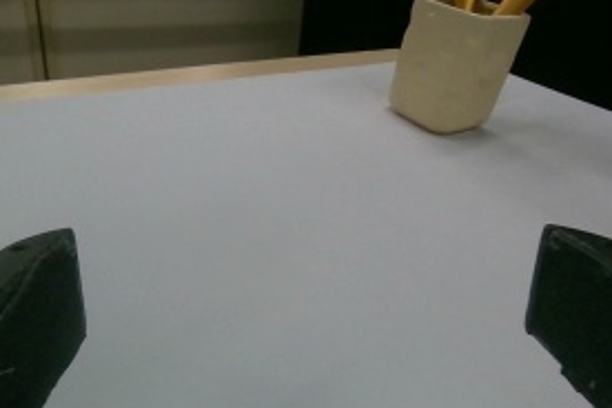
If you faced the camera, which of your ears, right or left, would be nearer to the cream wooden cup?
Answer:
left
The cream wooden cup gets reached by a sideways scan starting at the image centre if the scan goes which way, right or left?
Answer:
right
